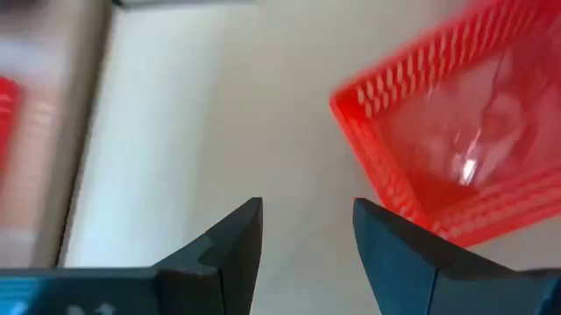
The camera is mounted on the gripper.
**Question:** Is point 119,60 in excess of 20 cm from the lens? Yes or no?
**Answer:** yes

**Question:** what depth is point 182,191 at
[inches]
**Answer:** around 11.8 in

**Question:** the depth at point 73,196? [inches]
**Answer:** around 14.8 in

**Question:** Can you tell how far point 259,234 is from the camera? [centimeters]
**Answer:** around 9.4 cm

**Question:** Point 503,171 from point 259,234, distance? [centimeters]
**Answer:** around 18.0 cm

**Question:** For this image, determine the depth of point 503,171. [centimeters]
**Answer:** around 18.5 cm

